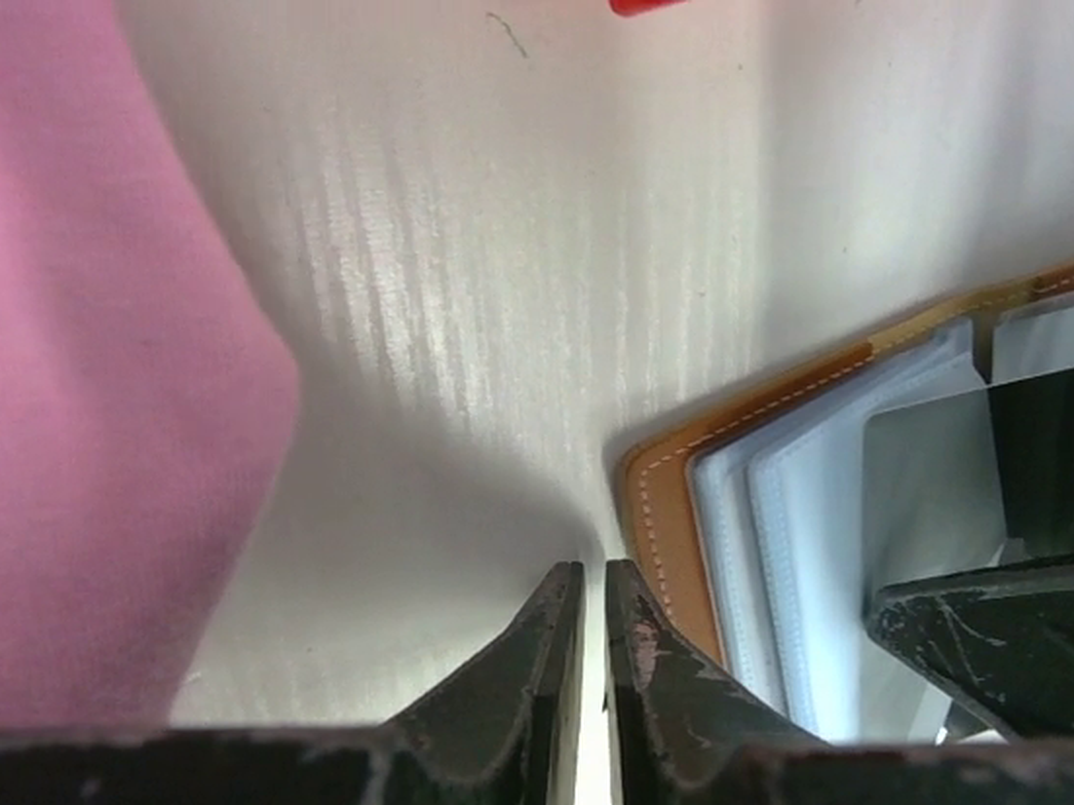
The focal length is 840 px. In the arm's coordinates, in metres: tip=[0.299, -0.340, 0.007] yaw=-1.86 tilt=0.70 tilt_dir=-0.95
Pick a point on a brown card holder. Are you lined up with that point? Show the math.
Brown card holder: at (657, 507)
Where the gripper would land if it went straight down: (588, 575)
Error right in the image ~ 0.011 m
Error up in the image ~ 0.012 m
Image right, in the arm's axes = (cos(yaw), sin(yaw)) = (cos(-1.86), sin(-1.86)) = (-0.285, -0.958)
Image up, in the arm's axes = (-sin(yaw), cos(yaw)) = (0.958, -0.285)
Move = error right * image right + error up * image up = 0.011 * (-0.285, -0.958) + 0.012 * (0.958, -0.285) = (0.008, -0.014) m
Target = tip + move = (0.299, -0.340) + (0.008, -0.014) = (0.307, -0.354) m
Length of the move = sqrt(0.008**2 + (-0.014)**2) = 0.016 m
Lined up (within 0.02 m)? 0.016 < 0.02, so yes
